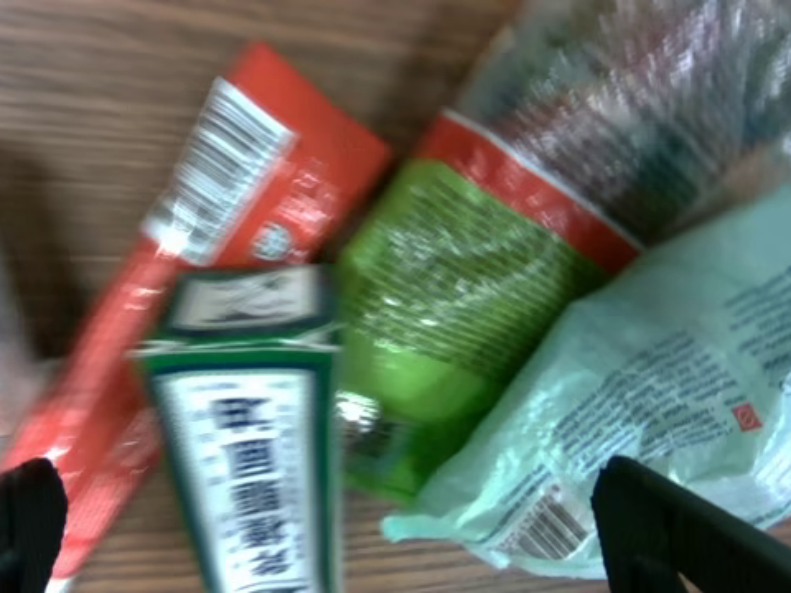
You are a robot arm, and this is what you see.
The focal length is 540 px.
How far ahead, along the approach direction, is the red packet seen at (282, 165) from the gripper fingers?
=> Something like 3.7 centimeters.
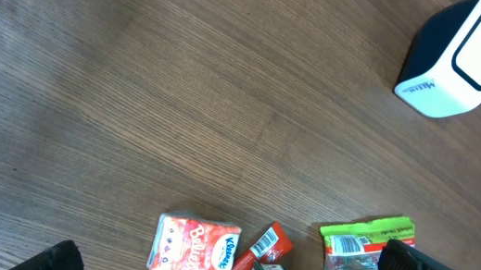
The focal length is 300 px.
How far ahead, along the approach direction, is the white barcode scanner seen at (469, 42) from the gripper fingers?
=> Something like 27.2 centimeters.
